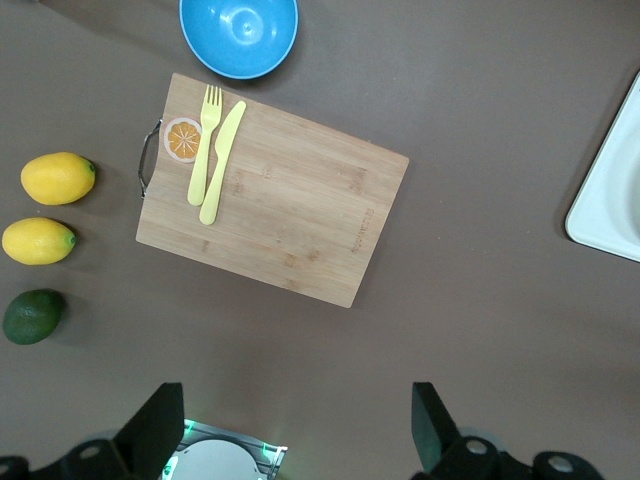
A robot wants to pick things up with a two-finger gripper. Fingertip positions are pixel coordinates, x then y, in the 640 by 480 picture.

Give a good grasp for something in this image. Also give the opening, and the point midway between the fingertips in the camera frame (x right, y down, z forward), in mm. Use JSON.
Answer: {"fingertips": [[52, 145], [74, 209]], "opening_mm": 85, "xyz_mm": [-341, -87, 505]}

